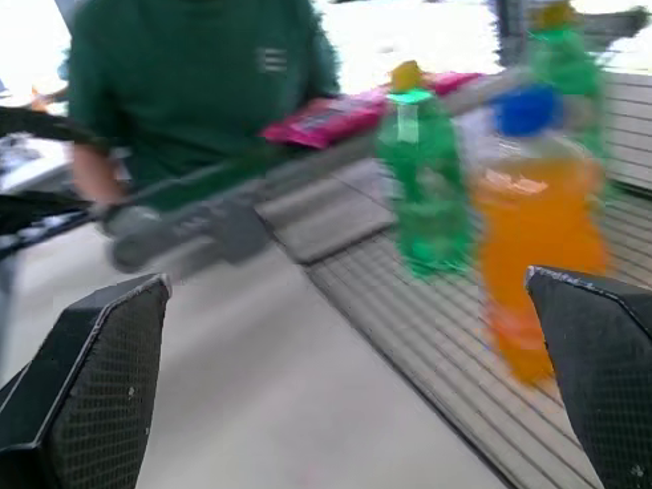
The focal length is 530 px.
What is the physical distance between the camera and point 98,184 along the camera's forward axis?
2.667 ft

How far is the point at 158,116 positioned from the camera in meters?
0.838

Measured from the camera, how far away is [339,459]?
0.293 m

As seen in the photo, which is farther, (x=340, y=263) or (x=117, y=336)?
(x=340, y=263)

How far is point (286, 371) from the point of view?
14.53 inches

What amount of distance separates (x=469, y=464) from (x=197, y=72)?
29.10 inches

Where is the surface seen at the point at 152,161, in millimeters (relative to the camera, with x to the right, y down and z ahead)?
(-294, -140, 872)

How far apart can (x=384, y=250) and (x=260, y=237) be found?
0.129 metres

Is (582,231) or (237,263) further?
(237,263)

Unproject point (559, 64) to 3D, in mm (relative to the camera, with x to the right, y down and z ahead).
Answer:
(166, -128, 384)

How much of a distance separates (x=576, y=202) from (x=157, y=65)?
29.05 inches

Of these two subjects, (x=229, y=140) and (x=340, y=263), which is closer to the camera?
(x=340, y=263)

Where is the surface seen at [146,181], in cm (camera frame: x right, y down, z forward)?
(-30.8, -10.8, 88.3)

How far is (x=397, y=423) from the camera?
305 millimetres

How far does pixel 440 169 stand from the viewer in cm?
36.9

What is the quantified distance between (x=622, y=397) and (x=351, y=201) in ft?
1.701

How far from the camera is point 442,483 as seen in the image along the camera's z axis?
26.4 cm

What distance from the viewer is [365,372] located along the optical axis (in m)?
0.348

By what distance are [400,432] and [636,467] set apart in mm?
238

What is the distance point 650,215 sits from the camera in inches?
15.89

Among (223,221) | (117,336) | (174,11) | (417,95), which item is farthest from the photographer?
(174,11)

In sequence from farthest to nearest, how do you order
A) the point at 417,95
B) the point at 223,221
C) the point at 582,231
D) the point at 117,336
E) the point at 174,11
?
the point at 174,11
the point at 223,221
the point at 417,95
the point at 582,231
the point at 117,336

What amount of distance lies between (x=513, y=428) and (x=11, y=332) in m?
0.509
